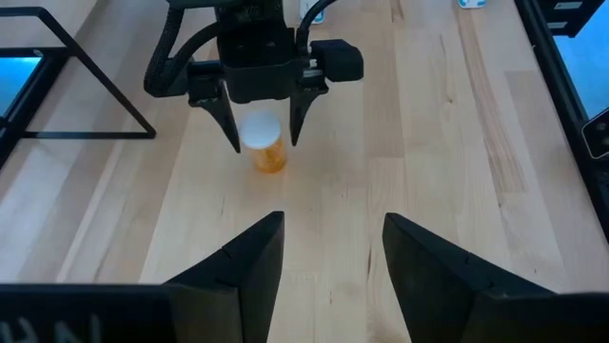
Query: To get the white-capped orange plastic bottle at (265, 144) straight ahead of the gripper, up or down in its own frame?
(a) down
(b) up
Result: a
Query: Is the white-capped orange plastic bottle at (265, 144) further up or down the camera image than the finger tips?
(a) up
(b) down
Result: a
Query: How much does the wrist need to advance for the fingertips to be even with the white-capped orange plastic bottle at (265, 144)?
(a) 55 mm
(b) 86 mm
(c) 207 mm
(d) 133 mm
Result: c
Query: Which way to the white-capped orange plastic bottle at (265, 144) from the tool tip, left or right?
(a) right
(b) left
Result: b
